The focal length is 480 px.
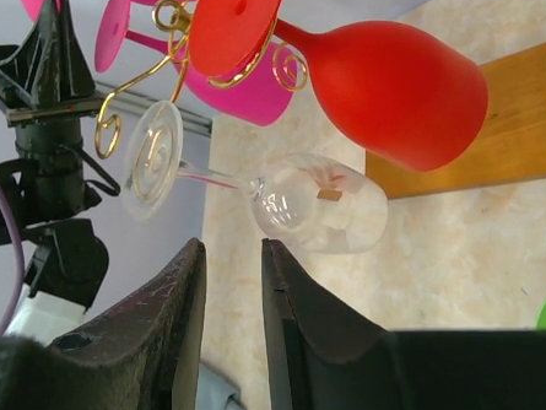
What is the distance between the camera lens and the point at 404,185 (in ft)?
1.739

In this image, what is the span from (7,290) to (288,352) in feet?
2.592

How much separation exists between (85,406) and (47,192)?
42.6 centimetres

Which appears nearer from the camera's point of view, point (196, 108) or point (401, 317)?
point (401, 317)

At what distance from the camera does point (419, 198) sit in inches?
21.02

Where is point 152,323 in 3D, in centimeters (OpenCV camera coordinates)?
(-2.1, 2.0, 8.3)

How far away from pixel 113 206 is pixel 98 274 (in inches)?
17.42

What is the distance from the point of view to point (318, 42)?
0.252 metres

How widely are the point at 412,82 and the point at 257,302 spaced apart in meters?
0.528

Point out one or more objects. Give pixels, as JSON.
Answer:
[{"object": "clear glass", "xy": [328, 205]}, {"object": "opaque red glass", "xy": [394, 93]}]

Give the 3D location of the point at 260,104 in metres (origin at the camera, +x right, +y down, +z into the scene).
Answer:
(-0.012, -0.092, 0.440)

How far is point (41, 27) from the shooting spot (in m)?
0.356

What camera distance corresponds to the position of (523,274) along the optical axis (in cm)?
43.2

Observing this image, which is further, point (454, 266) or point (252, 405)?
point (252, 405)

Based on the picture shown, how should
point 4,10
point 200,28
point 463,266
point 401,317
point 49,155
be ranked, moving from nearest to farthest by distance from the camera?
point 200,28
point 49,155
point 463,266
point 401,317
point 4,10

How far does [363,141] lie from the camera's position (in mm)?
286

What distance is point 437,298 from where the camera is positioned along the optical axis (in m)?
0.494

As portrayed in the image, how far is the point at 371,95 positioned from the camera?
0.256 m
